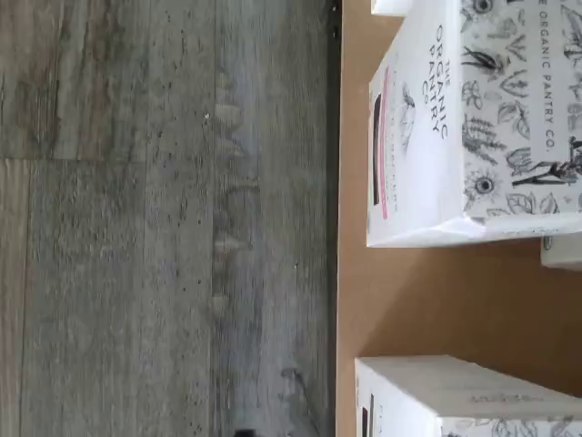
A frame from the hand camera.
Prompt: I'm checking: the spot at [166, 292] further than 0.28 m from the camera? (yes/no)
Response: Yes

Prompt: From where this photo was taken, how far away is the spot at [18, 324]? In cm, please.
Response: Estimated at 43.2 cm.

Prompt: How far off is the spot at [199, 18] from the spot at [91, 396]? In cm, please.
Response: I get 31.4 cm.

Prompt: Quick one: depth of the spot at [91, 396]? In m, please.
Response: I'd estimate 0.431 m.

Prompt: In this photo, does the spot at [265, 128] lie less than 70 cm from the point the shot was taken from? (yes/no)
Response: Yes

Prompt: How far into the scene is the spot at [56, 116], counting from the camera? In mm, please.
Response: The spot at [56, 116] sits about 447 mm away.

